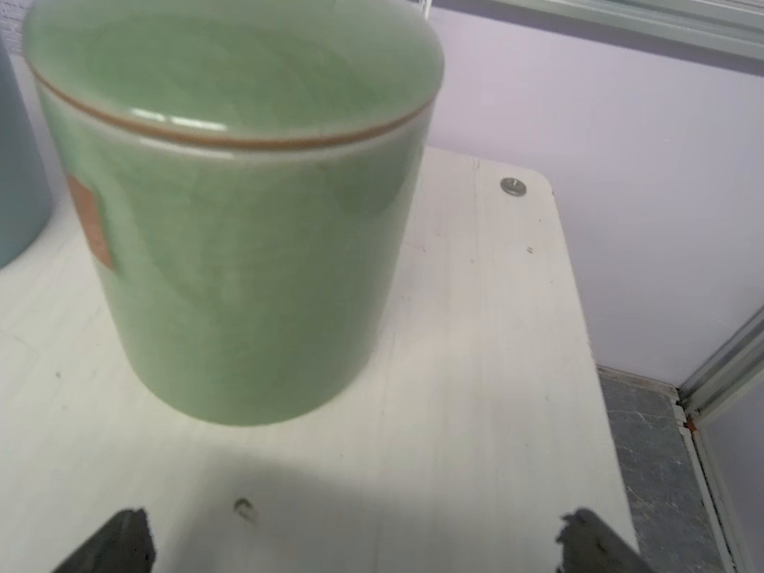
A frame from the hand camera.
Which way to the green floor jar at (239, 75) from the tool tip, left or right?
left

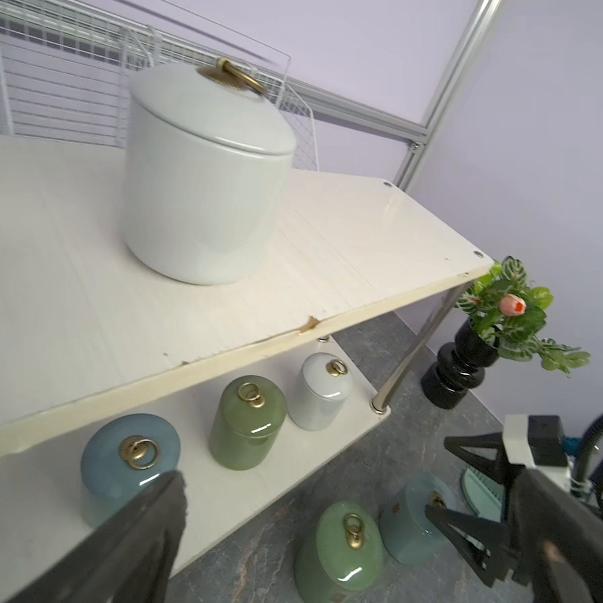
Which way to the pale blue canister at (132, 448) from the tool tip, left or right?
left

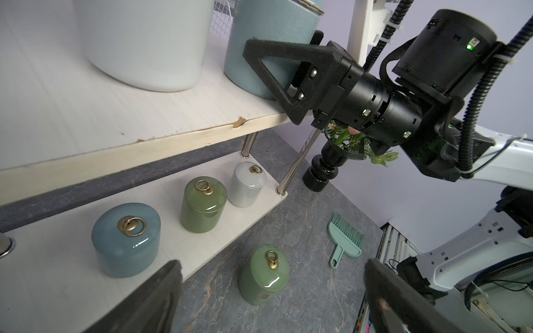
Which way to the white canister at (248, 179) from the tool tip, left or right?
left

